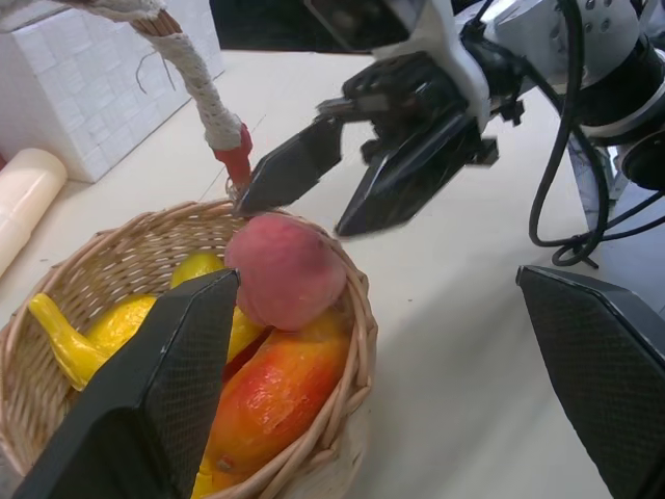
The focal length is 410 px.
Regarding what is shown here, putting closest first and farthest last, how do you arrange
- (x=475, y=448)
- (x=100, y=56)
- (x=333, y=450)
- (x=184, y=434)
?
(x=184, y=434), (x=333, y=450), (x=475, y=448), (x=100, y=56)

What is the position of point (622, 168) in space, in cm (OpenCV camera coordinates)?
(20.8, -5.8, 28.8)

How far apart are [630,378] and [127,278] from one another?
30.4 cm

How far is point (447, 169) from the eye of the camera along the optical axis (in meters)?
0.168

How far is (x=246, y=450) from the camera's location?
0.182 metres

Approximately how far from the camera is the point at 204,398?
0.250 ft

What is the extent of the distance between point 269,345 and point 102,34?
17.63 inches

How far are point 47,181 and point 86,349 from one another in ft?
1.041

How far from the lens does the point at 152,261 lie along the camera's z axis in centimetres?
30.3

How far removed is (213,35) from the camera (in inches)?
26.07

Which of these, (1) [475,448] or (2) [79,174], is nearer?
(1) [475,448]

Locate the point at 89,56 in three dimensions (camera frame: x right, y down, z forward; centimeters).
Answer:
(-27.4, -22.1, 45.9)

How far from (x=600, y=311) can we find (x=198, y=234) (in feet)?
0.910

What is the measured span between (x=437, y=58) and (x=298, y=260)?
11.3 cm

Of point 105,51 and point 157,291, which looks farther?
point 105,51

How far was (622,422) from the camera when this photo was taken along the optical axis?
66 millimetres

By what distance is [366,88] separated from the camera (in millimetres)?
185

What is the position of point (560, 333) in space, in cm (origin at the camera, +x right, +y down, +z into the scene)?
(4.8, 1.7, 8.5)

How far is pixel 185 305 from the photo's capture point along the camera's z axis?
0.242ft

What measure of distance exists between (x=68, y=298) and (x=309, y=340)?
0.169 meters

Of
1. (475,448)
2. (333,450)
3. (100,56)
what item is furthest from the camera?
(100,56)

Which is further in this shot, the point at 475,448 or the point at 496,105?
the point at 475,448

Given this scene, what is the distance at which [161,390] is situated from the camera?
0.200 ft
